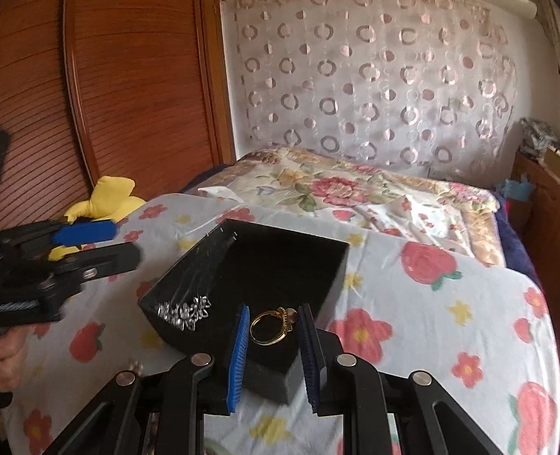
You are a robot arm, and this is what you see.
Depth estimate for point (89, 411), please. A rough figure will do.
4 centimeters.
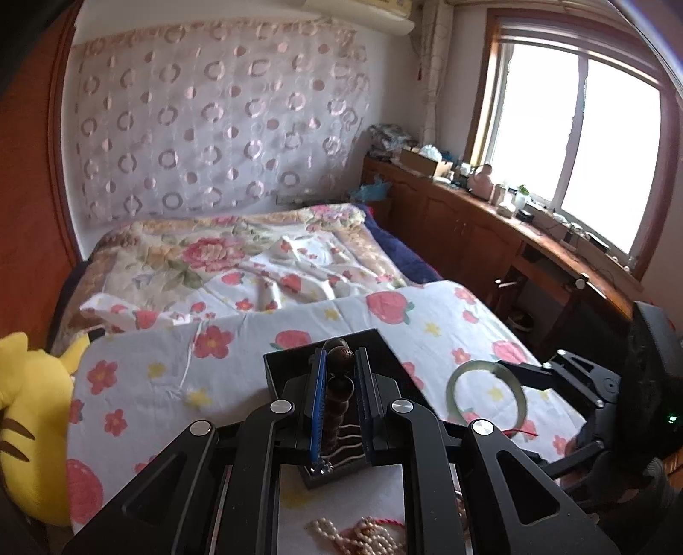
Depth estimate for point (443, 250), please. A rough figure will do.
158 centimeters.
